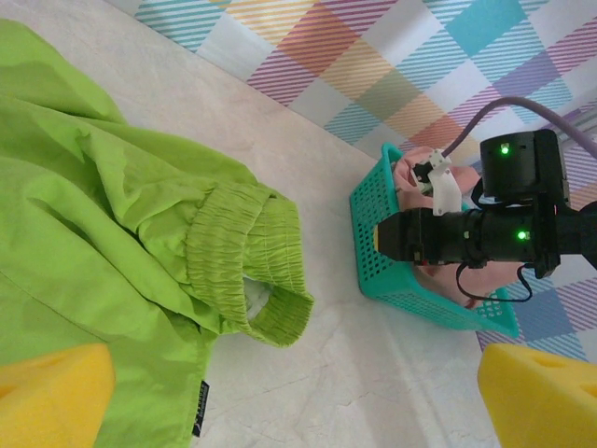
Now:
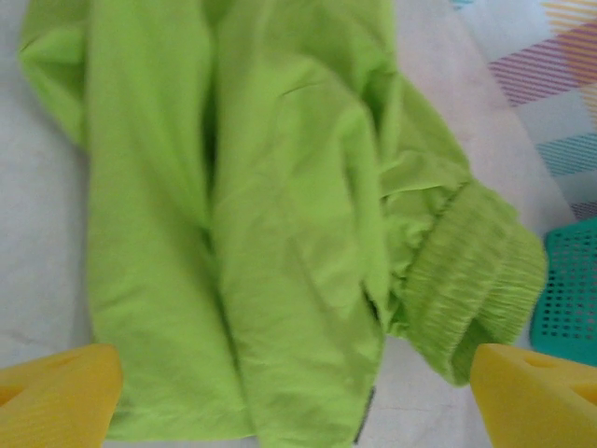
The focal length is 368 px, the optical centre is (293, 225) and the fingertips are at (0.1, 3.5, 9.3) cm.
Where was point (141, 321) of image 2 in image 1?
out of view
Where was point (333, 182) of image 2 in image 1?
[54, 240]
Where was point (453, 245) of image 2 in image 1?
[204, 240]
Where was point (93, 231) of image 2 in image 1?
out of view
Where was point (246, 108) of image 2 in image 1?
out of view
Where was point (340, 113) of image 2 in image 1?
[24, 185]
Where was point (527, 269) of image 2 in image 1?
[284, 231]
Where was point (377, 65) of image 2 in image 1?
[76, 133]
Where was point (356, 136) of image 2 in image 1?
[63, 195]
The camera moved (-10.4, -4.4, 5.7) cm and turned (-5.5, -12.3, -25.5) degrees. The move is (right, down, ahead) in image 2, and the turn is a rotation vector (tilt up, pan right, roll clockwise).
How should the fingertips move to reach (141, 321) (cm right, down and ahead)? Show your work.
Same point in image 1: out of view, so can't triangulate
Depth ≈ 16.5 cm
Right of the camera = (x - centre x) × depth / focal length = (141 - 293) × 16.5 / 368 = -6.8 cm
Down from the camera = (y - centre y) × depth / focal length = (321 - 225) × 16.5 / 368 = 4.3 cm
Offset = (right, down, depth) - fingertips = (-6.8, 4.3, 16.5) - (0.1, 3.5, 9.3) = (-6.9, 0.8, 7.2) cm
Between the fingers? no
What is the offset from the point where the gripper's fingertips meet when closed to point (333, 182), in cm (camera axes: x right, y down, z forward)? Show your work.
Same point in image 1: (54, 240)
Lens distortion: small
Without the rotation = (54, 240) rotated by (5.5, 12.3, 25.5) degrees = (172, 127)
Shift in x = 172 - 333 = -161 px
Pixels from centre = 172 - 293 = -121 px
Depth = (focal length × move right - pixels from centre × move ahead) / shift = (368 × (-10.4) - (-121) × 5.7) / (-161) = (-3827.2 - (-689.7)) / (-161) = -3137.5 / (-161) = 19.5 cm
Right of the camera = (x - centre x) × depth / focal length = (333 - 293) × 19.5 / 368 = 2.1 cm
Down from the camera = (y - centre y) × depth / focal length = (182 - 225) × 19.5 / 368 = -2.3 cm
Offset = (right, down, depth) - fingertips = (2.1, -2.3, 19.5) - (0.1, 3.5, 9.3) = (2.0, -5.8, 10.2) cm
Between the fingers? no
